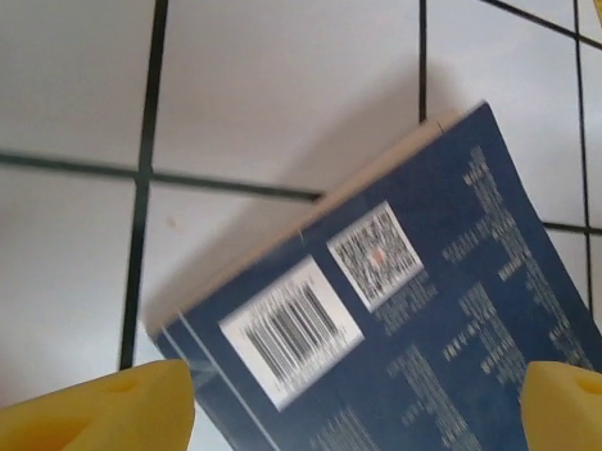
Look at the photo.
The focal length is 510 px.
### my fingertips and the book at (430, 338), less than 7 inches apart?
Yes

